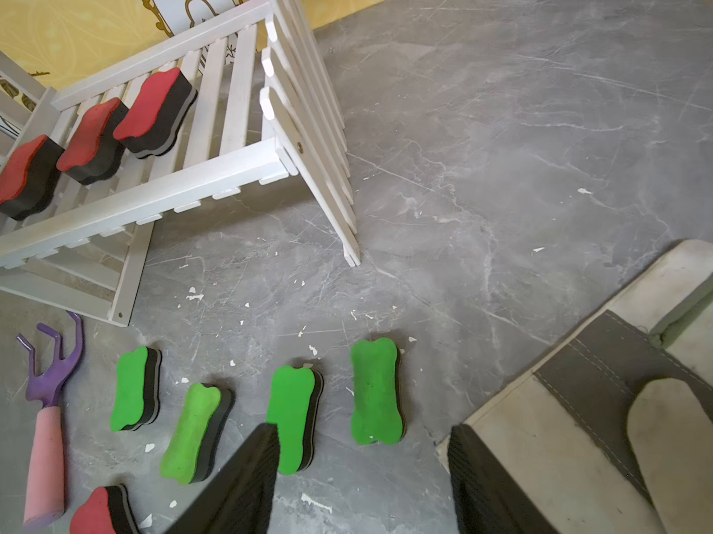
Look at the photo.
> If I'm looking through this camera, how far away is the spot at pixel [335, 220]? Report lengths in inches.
Somewhere near 9.5 inches.
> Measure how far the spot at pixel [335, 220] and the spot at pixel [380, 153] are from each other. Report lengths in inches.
They're about 6.0 inches apart.
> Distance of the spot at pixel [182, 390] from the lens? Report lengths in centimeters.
Roughly 29.7 centimeters.
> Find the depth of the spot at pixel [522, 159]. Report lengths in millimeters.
300 millimeters, roughly.
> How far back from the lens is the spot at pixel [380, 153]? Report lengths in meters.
Roughly 0.354 meters.
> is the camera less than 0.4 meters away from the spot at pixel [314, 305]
yes
